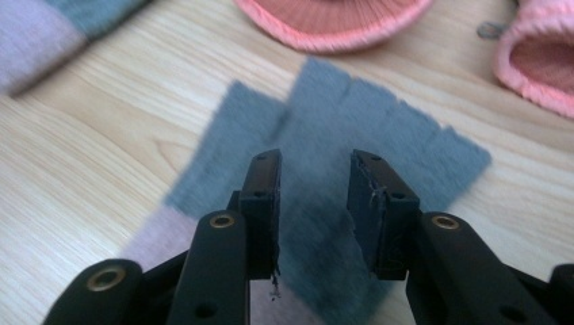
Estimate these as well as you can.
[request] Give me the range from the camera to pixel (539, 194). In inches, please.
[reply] It's roughly 5.1 in from the lens.
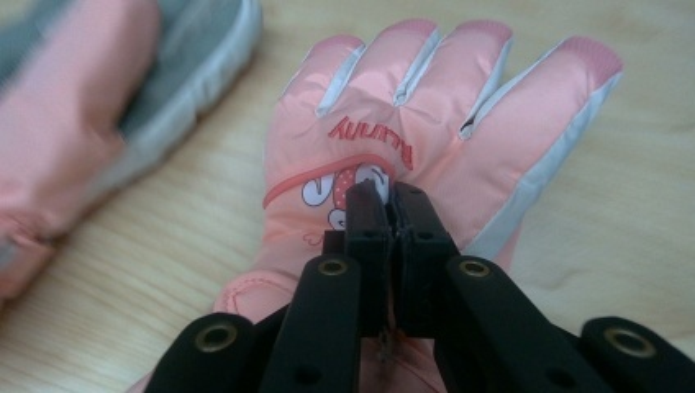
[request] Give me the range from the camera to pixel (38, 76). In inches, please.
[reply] It's roughly 4.9 in from the lens.
